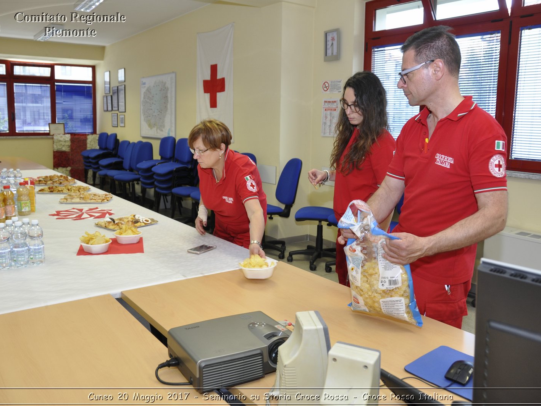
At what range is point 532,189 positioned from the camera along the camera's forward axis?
342 cm

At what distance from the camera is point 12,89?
380 inches

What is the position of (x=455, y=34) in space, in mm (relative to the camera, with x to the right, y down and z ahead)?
(1622, -1475, 3883)

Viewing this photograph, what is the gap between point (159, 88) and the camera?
753 cm

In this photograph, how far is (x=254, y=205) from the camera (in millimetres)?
2274

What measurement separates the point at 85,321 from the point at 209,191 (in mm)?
1214

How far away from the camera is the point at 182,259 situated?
2.10m

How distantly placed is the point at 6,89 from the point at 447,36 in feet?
34.2

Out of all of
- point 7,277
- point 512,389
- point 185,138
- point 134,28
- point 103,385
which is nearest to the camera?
point 512,389

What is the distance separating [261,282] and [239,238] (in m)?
0.78

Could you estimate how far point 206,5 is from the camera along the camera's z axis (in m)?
6.22

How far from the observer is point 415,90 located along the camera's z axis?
5.44 ft

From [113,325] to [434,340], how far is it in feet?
3.23

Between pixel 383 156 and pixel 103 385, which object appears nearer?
pixel 103 385

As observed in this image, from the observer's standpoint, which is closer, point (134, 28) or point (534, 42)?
point (534, 42)

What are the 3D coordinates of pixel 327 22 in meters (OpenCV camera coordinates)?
(0.63, -1.99, 4.89)

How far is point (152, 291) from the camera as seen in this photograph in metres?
1.71

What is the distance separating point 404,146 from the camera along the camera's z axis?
1821 mm

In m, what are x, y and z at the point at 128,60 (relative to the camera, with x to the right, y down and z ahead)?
(-2.78, -2.77, 8.64)

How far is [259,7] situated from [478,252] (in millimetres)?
3633

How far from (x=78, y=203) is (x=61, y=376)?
253 centimetres

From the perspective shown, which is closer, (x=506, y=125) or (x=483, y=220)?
(x=483, y=220)

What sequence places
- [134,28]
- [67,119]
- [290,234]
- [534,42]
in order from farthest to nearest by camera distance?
[67,119] → [134,28] → [290,234] → [534,42]
